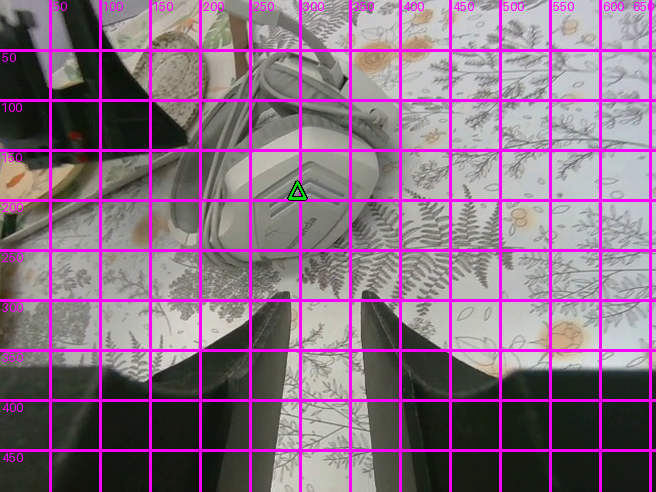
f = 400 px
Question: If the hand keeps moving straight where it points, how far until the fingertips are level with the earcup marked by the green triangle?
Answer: 10.6 centimetres

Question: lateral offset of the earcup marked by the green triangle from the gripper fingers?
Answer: Left by 1.8 centimetres

